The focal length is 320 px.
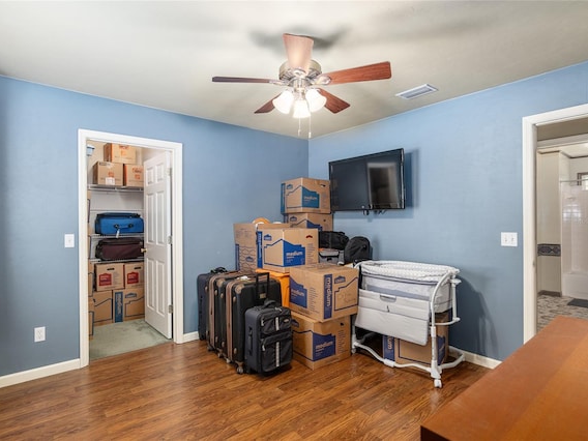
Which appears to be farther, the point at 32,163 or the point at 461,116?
the point at 461,116

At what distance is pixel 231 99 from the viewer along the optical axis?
303cm

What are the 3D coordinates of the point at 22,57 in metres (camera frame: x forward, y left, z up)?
(2.19, 1.92, 1.15)

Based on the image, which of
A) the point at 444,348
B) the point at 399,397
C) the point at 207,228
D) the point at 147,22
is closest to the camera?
the point at 147,22

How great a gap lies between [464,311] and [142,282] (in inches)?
153

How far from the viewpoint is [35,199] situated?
2.59 metres

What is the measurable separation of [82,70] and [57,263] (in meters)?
1.61

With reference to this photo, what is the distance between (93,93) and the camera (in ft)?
9.29

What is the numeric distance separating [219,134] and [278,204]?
1.19 m

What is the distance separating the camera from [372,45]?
7.06 feet

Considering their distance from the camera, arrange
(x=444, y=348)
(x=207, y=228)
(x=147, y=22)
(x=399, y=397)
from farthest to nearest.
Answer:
1. (x=207, y=228)
2. (x=444, y=348)
3. (x=399, y=397)
4. (x=147, y=22)

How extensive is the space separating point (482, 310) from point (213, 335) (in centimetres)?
253

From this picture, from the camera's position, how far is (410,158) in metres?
3.49

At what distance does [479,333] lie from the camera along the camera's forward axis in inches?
119

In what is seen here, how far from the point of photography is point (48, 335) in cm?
265

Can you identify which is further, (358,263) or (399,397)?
(358,263)

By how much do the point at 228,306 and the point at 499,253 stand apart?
8.05ft

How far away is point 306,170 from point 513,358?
3907mm

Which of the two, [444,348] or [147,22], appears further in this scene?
[444,348]

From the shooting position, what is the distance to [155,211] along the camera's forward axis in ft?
12.3

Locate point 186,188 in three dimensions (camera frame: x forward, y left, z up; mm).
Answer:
(3466, 1178, 346)

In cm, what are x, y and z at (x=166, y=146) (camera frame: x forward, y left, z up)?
(331, 135, 78)

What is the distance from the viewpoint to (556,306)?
4899 millimetres
